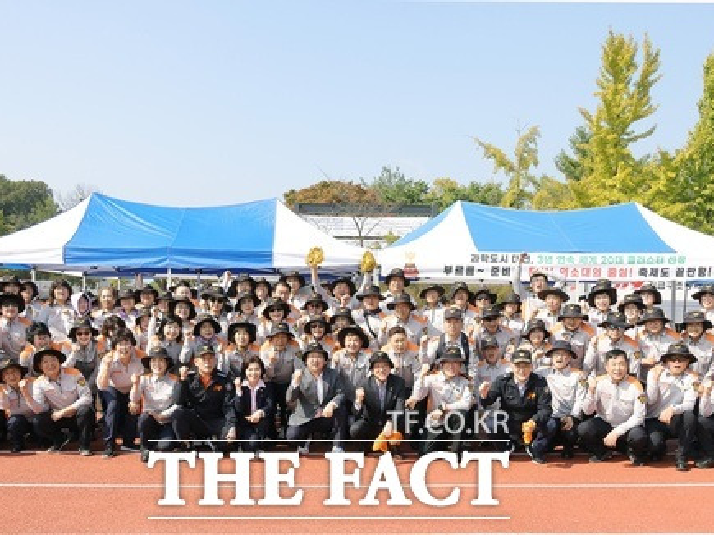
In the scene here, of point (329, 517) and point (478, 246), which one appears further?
point (478, 246)

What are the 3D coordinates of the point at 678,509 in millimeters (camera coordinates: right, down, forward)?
(2267, 1708, 5465)

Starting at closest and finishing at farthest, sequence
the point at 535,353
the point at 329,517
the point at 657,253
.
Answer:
the point at 329,517 < the point at 535,353 < the point at 657,253

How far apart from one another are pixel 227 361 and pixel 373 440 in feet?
5.18

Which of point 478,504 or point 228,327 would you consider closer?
point 478,504

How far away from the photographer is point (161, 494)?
5.61 metres

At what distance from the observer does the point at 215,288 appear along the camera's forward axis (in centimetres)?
920

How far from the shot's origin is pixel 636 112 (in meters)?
21.6

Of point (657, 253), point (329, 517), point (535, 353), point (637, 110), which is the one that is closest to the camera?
point (329, 517)

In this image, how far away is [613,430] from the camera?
6778 mm

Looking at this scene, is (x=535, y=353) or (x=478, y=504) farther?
(x=535, y=353)

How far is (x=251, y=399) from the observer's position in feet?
22.9

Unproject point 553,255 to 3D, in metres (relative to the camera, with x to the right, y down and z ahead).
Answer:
(2.74, -0.17, 10.74)

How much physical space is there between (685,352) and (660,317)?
673 mm

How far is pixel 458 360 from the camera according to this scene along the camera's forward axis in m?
6.80

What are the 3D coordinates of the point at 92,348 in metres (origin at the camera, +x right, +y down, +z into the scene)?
(-2.64, 0.81, 7.52)

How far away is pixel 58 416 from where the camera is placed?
22.2ft

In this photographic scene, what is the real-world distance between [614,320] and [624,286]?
5.77 metres

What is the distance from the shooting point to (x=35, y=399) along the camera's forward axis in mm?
6843

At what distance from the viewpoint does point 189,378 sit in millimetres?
6904

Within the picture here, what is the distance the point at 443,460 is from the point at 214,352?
229 cm

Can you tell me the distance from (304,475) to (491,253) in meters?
5.43

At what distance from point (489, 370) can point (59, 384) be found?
13.1 ft
